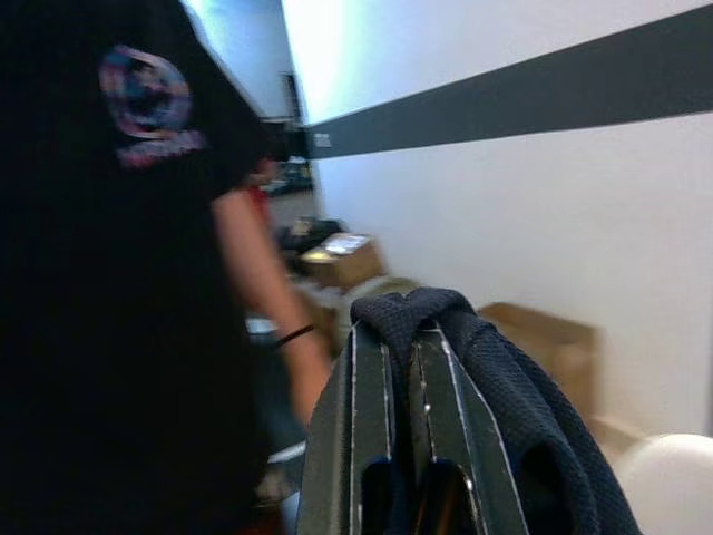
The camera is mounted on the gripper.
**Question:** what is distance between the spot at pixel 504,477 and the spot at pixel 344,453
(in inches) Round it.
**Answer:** About 1 in.

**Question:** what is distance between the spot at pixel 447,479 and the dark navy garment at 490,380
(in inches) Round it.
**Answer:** About 1 in.

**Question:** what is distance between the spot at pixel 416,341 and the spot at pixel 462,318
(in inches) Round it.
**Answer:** About 1 in.

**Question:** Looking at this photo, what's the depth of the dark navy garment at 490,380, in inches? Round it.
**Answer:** It's about 4 in away.

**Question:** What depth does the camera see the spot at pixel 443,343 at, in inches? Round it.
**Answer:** Approximately 3 in.

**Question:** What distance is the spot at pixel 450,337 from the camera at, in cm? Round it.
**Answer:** It's about 10 cm away.

